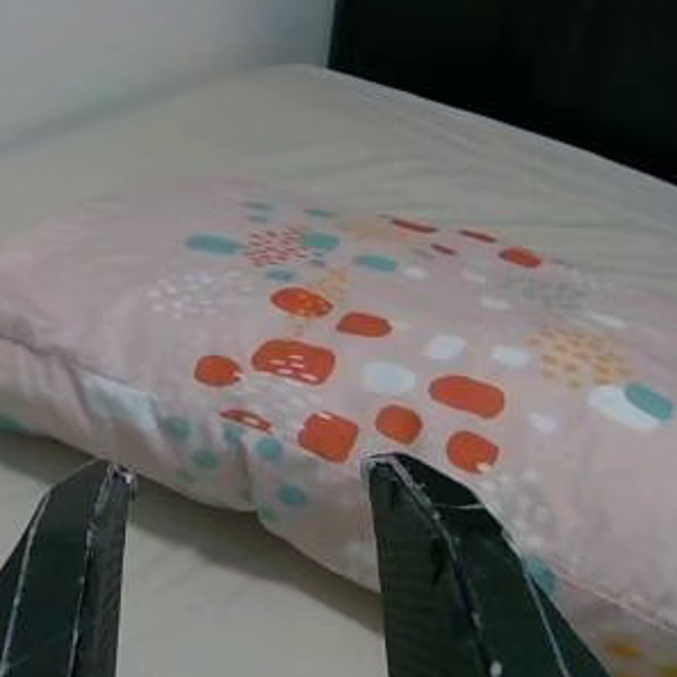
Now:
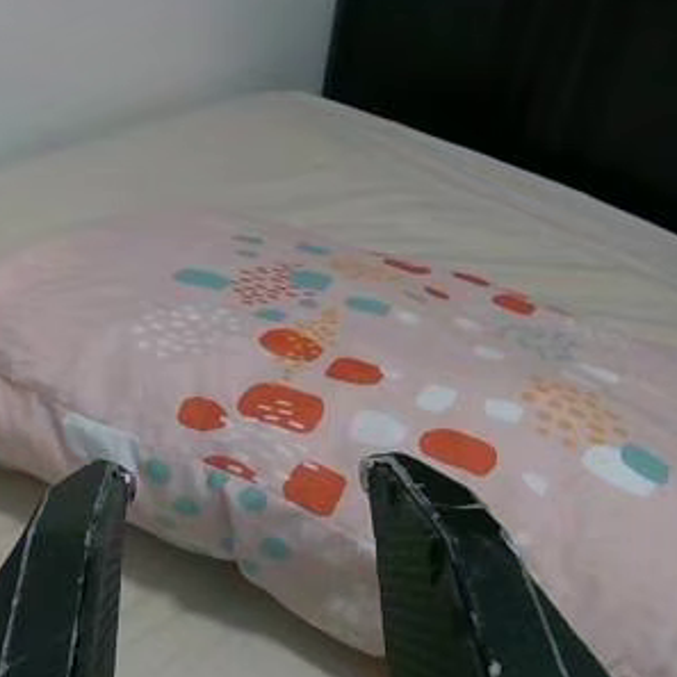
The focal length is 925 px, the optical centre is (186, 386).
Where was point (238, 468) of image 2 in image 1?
[254, 420]
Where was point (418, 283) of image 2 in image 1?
[425, 241]
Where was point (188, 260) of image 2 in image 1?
[199, 227]
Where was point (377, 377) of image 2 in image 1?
[386, 329]
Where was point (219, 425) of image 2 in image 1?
[234, 380]
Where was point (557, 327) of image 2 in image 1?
[562, 278]
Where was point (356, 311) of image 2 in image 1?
[365, 268]
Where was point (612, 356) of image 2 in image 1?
[617, 304]
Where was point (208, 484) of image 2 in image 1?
[226, 437]
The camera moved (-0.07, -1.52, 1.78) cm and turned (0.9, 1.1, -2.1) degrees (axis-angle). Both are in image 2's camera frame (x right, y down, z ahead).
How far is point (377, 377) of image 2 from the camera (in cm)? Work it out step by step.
Match in image 1: (386, 329)
Lens distortion: small
With the camera's turn undone = (386, 329) rotated by (-0.9, -1.1, 2.1) degrees = (369, 351)
Parallax in y = 351 − 377 = -26 px
Pixels from centre = 351 − 386 = -35 px
Depth = (focal length × move down − pixels from centre × move ahead) / parallax = (925 × (-1.52) − (-35) × 1.78) / (-26) = (-1406 − (-62.3)) / (-26) = -1343.7 / (-26) = 51.7 cm
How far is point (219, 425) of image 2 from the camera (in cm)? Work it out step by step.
Match in image 1: (234, 380)
Lens distortion: small
With the camera's turn undone = (234, 380) rotated by (-0.9, -1.1, 2.1) degrees = (216, 396)
Parallax in y = 396 − 425 = -29 px
Pixels from centre = 396 − 386 = 10 px
Depth = (focal length × move down − pixels from centre × move ahead) / parallax = (925 × (-1.52) − 10 × 1.78) / (-29) = (-1406 − 17.8) / (-29) = -1423.8 / (-29) = 49.1 cm
